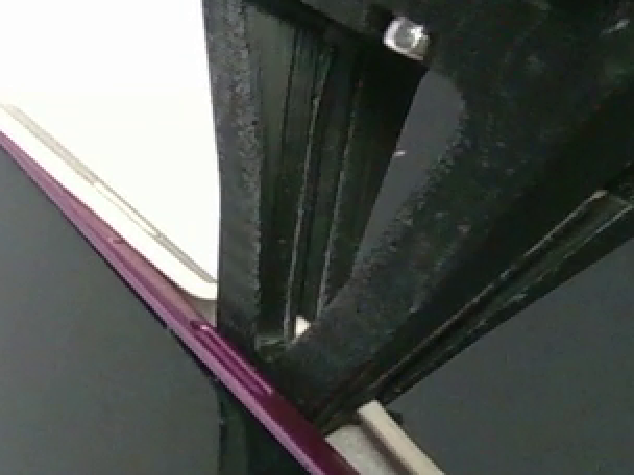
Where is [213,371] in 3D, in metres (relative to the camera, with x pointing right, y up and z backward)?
(-0.014, -0.018, -0.110)

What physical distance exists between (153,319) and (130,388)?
11mm

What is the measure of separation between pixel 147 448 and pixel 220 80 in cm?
5.3

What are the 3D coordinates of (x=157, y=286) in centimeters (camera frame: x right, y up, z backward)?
(-2.3, -0.7, -12.1)

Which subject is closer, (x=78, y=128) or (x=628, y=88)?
(x=628, y=88)

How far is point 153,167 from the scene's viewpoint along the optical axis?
60.2 centimetres

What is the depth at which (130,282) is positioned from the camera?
0.397 ft

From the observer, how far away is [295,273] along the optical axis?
0.118 metres

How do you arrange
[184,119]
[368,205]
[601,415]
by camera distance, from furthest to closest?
[184,119] → [601,415] → [368,205]

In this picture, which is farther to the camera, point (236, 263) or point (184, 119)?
point (184, 119)

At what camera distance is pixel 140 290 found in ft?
0.391

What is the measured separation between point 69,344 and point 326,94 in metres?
0.057

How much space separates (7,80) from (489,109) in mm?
502

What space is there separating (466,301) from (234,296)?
0.117 ft

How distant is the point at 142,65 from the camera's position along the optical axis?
0.593 m

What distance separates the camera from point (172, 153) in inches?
24.00

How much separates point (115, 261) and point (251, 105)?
0.033 m

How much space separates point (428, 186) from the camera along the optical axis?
0.087m

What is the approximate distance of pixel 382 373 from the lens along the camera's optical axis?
4.07 inches

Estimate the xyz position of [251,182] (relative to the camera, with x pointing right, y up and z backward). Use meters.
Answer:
(-0.009, 0.007, -0.111)

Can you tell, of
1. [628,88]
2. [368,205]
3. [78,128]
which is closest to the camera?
[628,88]

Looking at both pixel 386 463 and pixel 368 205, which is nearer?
pixel 386 463

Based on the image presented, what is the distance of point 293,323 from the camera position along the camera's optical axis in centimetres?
11.8
